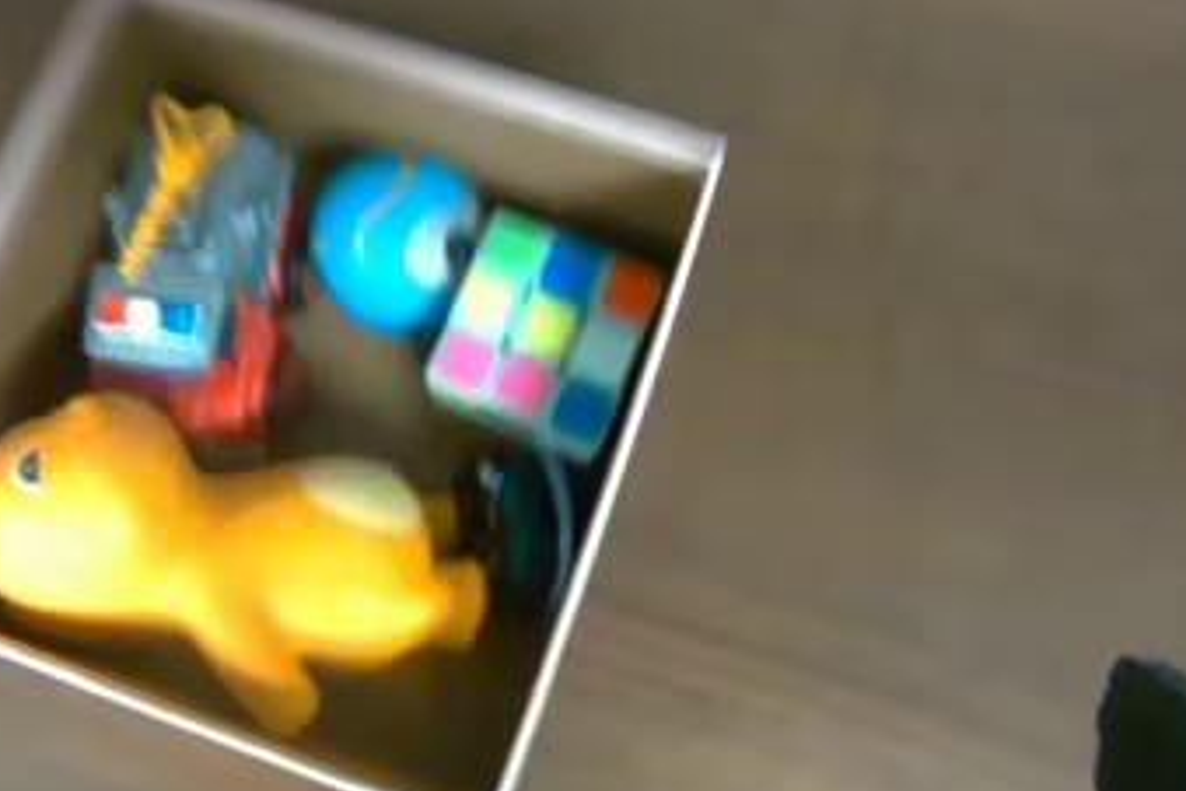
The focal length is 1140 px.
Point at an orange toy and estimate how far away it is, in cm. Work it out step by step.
Location: (274, 561)
Endpoints: (3, 439), (422, 643)
Span in the image = sqrt((422 - 3)^2 + (643 - 439)^2) = 466 px
Physical span ≈ 12.4 cm
Depth = focal length * physical span / span in the image = 1140 * 12.4 / 466 = 30.3 cm
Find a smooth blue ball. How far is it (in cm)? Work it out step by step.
Location: (400, 201)
Endpoints: (358, 319), (416, 158)
Span in the image = sqrt((416 - 358)^2 + (319 - 158)^2) = 171 px
Physical span ≈ 5.4 cm
Depth = focal length * physical span / span in the image = 1140 * 5.4 / 171 = 36.0 cm
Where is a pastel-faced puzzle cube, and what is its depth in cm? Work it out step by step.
Location: (554, 306)
Endpoints: (506, 429), (584, 238)
Span in the image = sqrt((584 - 506)^2 + (429 - 238)^2) = 206 px
Physical span ≈ 6.3 cm
Depth = focal length * physical span / span in the image = 1140 * 6.3 / 206 = 34.9 cm
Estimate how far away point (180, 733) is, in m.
0.369
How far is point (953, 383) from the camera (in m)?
0.393
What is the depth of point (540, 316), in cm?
33.9
